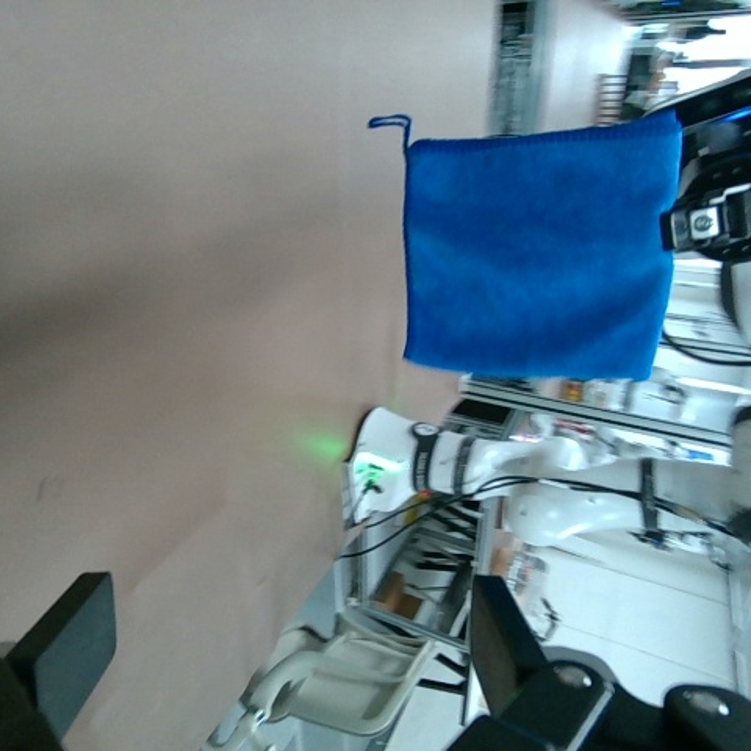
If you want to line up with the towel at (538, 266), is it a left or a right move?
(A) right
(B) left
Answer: A
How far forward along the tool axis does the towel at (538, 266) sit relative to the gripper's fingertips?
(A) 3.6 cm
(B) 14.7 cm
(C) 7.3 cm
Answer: B
